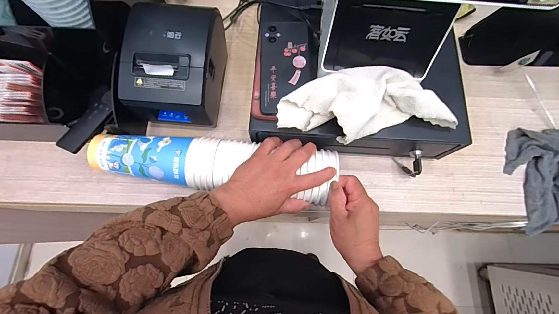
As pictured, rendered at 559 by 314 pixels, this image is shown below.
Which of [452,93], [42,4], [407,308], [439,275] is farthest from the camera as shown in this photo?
[439,275]

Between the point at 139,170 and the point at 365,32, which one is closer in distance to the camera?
the point at 365,32

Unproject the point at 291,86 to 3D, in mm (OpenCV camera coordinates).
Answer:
(18, -103, 379)

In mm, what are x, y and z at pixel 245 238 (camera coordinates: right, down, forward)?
(-171, 409, 1291)

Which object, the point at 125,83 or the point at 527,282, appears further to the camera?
the point at 527,282

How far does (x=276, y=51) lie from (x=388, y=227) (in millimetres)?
1181

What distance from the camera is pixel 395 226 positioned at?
128.1 centimetres

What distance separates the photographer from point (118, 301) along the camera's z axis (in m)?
0.24

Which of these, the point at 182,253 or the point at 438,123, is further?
the point at 438,123

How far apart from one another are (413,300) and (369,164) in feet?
0.80

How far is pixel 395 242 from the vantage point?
1.27 m

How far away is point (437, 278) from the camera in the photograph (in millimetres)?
1282

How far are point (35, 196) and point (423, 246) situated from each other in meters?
1.47

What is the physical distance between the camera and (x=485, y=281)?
127.1cm

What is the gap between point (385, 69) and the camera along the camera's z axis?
0.36 metres

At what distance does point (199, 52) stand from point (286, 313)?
0.35 metres

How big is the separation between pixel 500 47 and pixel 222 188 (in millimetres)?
660

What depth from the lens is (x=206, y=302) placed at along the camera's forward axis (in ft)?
0.66

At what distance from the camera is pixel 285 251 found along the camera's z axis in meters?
0.42

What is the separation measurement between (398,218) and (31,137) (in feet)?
4.45

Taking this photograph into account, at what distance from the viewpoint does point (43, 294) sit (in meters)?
0.21

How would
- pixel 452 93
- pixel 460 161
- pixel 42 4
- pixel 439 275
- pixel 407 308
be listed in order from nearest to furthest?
pixel 407 308
pixel 42 4
pixel 452 93
pixel 460 161
pixel 439 275

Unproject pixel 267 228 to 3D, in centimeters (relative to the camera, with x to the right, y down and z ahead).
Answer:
(-6.0, 36.2, 131.5)
